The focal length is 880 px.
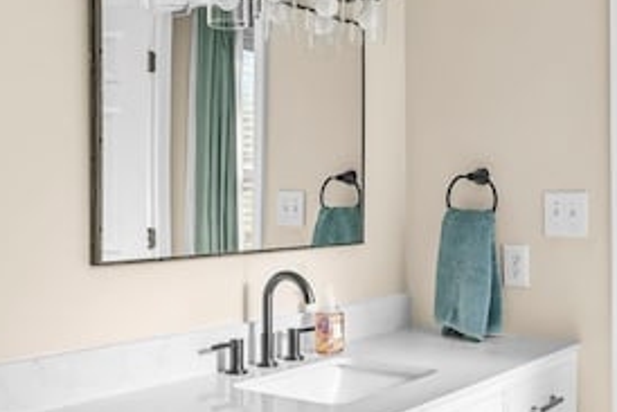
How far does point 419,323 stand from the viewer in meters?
2.70

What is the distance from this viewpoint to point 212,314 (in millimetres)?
2044

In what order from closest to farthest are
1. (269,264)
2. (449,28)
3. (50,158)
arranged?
1. (50,158)
2. (269,264)
3. (449,28)

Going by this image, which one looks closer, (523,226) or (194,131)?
(194,131)

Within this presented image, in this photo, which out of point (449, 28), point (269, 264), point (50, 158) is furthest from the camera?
point (449, 28)

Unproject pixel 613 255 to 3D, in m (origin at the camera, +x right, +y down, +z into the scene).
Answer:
(0.80, 0.13, 2.30)

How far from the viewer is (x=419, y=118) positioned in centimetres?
269

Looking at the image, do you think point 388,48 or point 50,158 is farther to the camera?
point 388,48

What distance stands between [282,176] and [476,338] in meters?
0.71

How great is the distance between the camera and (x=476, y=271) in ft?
8.01

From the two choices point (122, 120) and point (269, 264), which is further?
point (269, 264)

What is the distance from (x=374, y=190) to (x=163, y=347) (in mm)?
928

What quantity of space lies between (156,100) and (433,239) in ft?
3.67

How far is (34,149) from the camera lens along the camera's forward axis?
5.47ft

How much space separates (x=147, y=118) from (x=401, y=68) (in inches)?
43.1

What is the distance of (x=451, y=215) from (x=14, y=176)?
1311 millimetres

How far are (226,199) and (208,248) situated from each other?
0.13 meters

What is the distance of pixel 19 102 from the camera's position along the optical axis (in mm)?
1641

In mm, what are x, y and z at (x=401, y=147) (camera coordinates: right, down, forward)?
(289, -181, 2711)

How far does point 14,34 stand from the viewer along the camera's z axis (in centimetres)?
164

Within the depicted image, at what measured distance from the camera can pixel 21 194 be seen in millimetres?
1648

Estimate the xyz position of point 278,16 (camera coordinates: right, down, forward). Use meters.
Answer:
(-0.07, -0.47, 2.18)

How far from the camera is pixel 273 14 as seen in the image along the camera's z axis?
7.12ft
